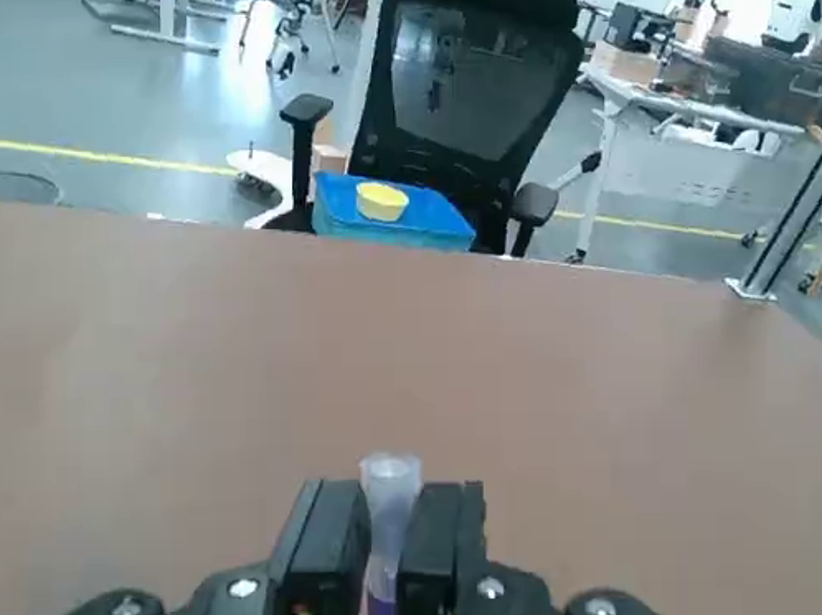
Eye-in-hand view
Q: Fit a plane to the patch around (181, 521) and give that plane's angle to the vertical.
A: 90°
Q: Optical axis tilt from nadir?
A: 58°
